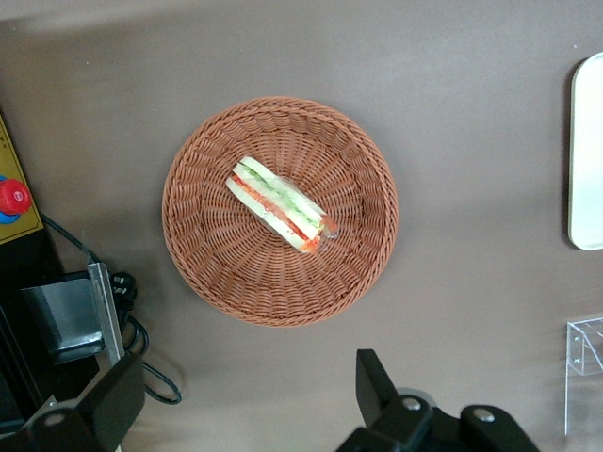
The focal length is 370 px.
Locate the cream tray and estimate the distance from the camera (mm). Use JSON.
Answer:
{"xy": [588, 151], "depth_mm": 492}

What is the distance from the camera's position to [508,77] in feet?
1.535

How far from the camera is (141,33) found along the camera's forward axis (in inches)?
17.46

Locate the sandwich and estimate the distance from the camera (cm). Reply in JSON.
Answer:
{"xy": [280, 204], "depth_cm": 40.2}

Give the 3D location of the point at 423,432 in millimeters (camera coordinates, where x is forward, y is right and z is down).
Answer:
(95, 31, 53)

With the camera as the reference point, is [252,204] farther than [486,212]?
No

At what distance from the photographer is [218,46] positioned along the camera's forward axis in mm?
449

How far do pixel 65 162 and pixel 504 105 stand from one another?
58.4 cm

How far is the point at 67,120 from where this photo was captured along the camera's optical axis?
18.39 inches

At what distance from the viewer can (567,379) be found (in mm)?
594

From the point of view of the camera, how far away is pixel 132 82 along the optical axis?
45.7cm

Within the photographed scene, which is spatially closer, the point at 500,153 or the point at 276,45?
the point at 276,45

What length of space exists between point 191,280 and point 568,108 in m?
0.545

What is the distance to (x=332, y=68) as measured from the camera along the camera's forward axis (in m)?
0.459

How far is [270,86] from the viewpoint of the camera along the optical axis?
0.462 m

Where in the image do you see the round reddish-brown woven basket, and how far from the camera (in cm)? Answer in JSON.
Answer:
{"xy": [217, 254], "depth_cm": 50.6}

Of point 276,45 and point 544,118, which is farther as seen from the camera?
point 544,118

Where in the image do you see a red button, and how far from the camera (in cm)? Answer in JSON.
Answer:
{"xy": [12, 199], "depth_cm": 42.2}

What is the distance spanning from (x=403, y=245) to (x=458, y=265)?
0.293 ft

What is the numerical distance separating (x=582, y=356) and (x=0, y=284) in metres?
0.819

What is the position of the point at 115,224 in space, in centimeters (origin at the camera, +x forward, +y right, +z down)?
(50.5, -26.2, -0.9)
